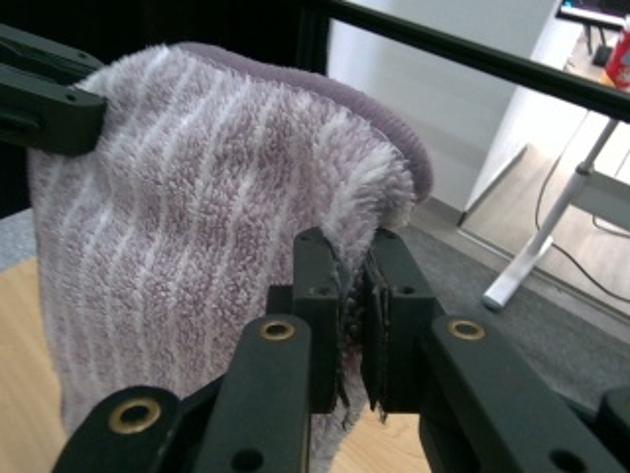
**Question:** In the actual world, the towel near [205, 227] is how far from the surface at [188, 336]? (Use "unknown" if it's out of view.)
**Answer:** 3.3cm

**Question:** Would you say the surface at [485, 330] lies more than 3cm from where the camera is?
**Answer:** Yes

